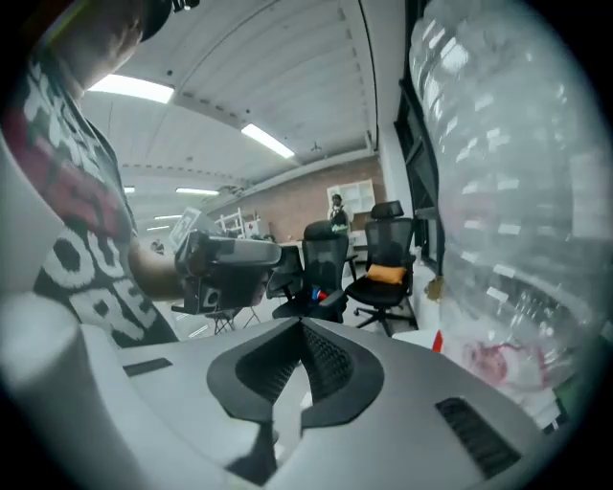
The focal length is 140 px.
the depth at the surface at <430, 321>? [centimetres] I'd estimate 80.9 centimetres.
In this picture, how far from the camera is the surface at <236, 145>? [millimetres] That's 2189 millimetres.
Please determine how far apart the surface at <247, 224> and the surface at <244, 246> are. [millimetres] Just about 4126 millimetres.
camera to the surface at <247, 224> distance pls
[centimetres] 393.4 centimetres.
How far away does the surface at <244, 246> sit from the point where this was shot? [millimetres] The camera is 162 millimetres from the surface at <244, 246>.
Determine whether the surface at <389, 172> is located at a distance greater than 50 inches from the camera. yes
